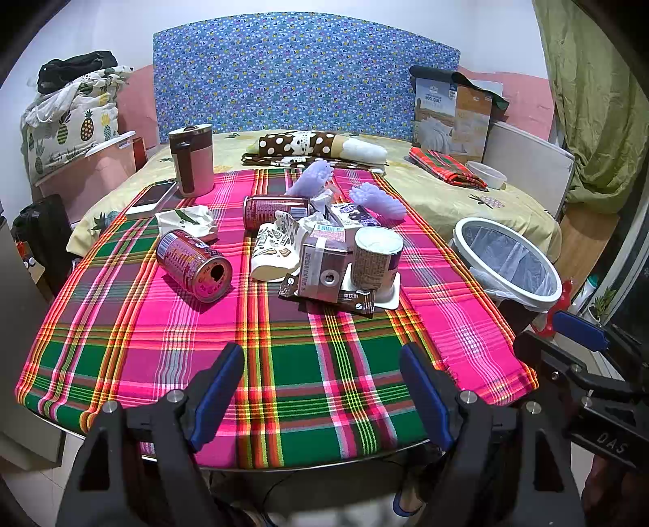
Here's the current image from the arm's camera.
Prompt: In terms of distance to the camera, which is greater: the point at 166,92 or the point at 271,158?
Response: the point at 166,92

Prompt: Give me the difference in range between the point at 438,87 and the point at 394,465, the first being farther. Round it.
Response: approx. 19 inches

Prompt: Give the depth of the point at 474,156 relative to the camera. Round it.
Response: approx. 45 inches

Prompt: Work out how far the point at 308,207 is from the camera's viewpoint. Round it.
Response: approx. 12 inches

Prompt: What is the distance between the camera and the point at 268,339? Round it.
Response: approx. 8 inches

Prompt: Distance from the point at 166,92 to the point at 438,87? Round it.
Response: approx. 62 inches

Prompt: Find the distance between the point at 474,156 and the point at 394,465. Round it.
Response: approx. 60 inches

